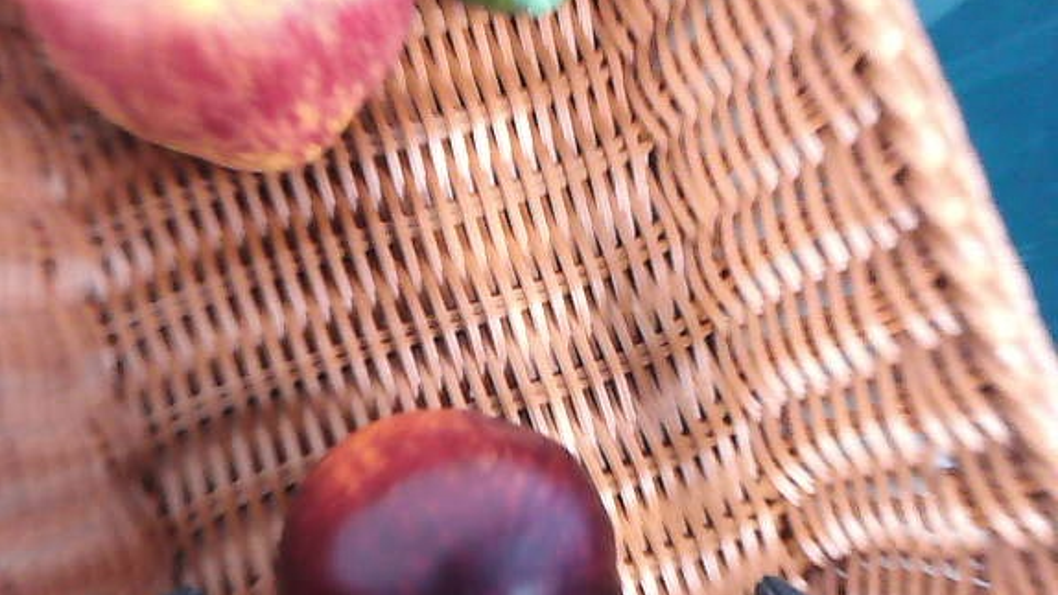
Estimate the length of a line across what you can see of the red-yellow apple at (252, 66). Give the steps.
Physical size ≈ 5.8 cm
Endpoints: (58, 66), (393, 66)
Size in pixels = 393 - 58 = 335 px
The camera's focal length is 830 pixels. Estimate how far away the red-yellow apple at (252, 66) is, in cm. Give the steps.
Depth = focal length × physical size / size in pixels = 830 × 5.8 / 335 = 14.4 cm
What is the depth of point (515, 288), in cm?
19.3
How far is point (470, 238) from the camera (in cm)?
19.2
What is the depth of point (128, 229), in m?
0.184
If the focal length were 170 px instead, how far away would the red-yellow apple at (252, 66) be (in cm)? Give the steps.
Depth = focal length × physical size / size in pixels = 170 × 5.8 / 335 = 2.9 cm
